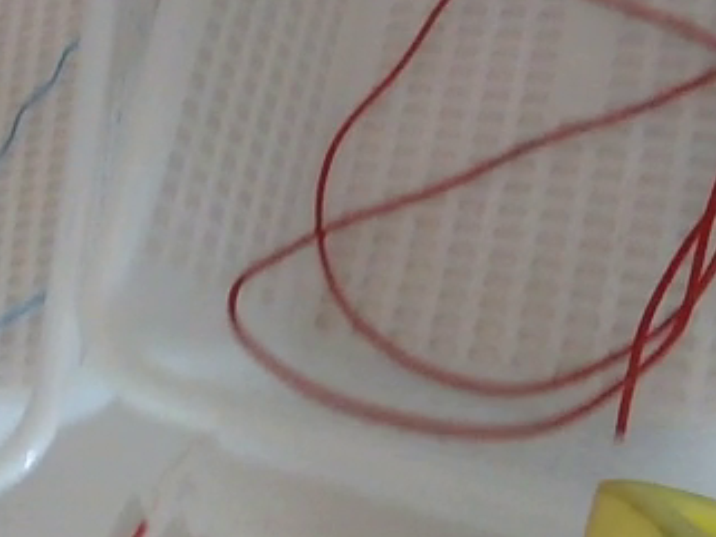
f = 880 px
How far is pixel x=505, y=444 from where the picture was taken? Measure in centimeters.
26.7 centimeters
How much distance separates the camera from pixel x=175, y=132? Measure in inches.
11.8 inches
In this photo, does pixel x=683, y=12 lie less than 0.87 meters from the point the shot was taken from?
yes
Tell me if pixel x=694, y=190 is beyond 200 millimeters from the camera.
yes
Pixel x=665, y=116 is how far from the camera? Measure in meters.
0.346 meters
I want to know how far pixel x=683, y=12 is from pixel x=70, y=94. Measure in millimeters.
279 millimeters
